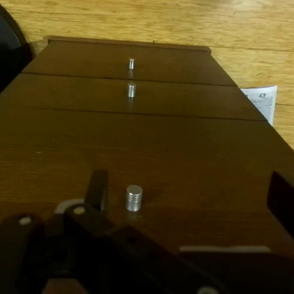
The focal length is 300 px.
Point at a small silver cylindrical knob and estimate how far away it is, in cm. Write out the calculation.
Location: (133, 199)
Edge pixels: (132, 212), (135, 184)
Size in pixels = √((135 − 132)² + (212 − 184)²) = 28 px
Real size ≈ 2.0 cm
Depth = focal length × real size / size in pixels = 300 × 2.0 / 28 = 21.4 cm
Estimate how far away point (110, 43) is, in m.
0.665
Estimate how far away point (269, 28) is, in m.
0.688
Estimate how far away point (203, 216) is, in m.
0.227
